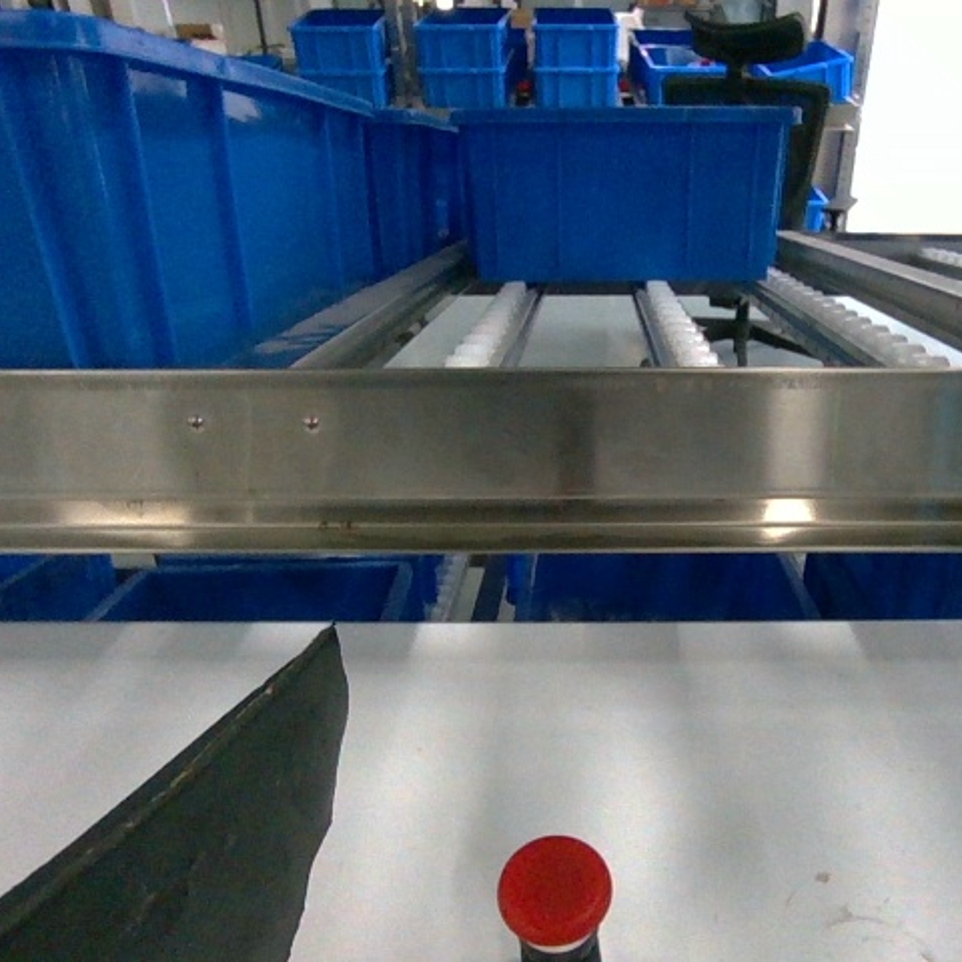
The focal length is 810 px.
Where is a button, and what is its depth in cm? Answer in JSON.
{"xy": [552, 890], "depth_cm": 26.6}
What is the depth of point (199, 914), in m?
0.075
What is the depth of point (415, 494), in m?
0.402
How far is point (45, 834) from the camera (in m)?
0.364
